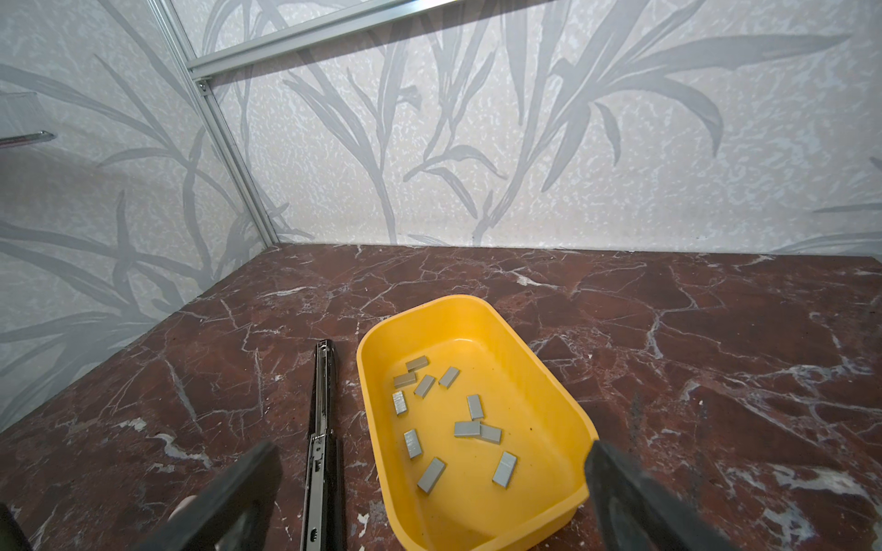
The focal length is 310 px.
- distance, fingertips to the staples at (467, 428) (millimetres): 240
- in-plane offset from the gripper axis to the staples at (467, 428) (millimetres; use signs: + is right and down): 41, 180
